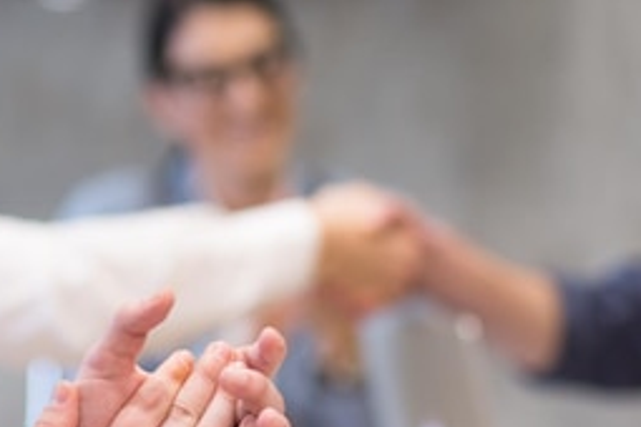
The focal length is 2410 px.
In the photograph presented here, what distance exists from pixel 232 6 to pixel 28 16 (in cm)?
91

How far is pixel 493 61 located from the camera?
527 centimetres

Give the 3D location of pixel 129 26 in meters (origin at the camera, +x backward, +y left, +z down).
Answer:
(-5.15, 0.41, -0.40)

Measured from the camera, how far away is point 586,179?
196 inches

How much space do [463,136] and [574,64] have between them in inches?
13.9

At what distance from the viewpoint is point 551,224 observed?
5125mm

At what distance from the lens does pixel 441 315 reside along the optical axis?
10.2 feet

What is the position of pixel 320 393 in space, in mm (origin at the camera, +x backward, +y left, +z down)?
(-3949, 0, 295)

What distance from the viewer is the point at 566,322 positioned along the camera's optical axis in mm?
3417

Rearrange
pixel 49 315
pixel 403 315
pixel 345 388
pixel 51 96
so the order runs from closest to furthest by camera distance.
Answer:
pixel 49 315, pixel 403 315, pixel 345 388, pixel 51 96

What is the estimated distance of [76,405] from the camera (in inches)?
56.0

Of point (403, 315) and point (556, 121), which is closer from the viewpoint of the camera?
point (403, 315)

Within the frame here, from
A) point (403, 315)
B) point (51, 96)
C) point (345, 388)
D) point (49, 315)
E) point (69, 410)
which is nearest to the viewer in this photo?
point (69, 410)

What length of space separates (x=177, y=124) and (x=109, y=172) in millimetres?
817

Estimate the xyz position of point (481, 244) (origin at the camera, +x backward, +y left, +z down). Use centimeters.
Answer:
(-524, -35, 7)

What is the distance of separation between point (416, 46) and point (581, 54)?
0.42 meters

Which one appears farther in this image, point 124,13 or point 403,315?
point 124,13

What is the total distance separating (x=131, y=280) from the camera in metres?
2.67

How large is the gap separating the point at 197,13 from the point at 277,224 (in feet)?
5.01

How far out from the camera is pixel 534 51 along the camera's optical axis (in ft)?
17.1

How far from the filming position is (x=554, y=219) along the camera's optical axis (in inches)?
201

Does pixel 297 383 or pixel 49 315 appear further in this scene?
pixel 297 383

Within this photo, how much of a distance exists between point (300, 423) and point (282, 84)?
0.69 meters
